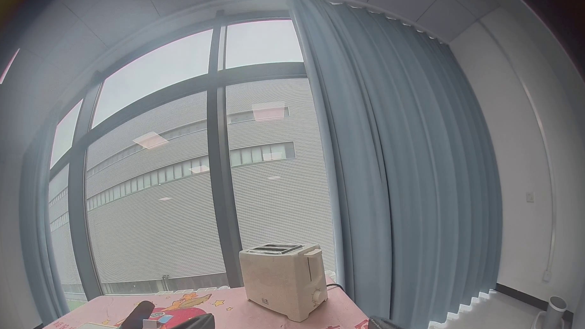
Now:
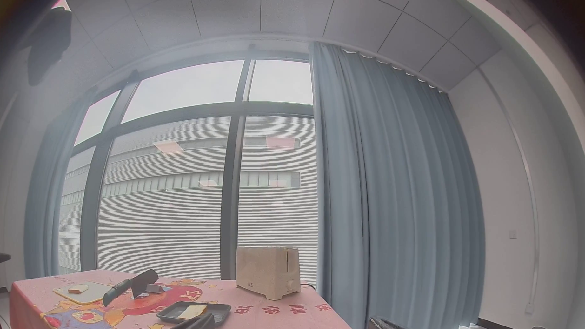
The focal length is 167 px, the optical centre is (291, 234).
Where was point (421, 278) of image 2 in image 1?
[445, 249]
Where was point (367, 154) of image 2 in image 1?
[377, 111]
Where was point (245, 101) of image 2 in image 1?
[221, 70]
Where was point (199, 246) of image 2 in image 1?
[198, 247]
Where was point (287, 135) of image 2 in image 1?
[278, 99]
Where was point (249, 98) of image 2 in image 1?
[225, 66]
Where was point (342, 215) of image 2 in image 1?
[360, 189]
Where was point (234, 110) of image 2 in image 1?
[210, 83]
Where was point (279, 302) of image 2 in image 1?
[306, 324]
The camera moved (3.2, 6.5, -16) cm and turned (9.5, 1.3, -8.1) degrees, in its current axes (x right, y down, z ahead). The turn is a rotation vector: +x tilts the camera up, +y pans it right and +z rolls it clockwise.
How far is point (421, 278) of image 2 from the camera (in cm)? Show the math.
In image 1: (445, 249)
Lens distortion: too large to triangulate
Estimated depth ≈ 103.0 cm
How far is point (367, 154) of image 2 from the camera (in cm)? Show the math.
In image 1: (377, 111)
Lens distortion: too large to triangulate
Estimated depth ≈ 99.5 cm
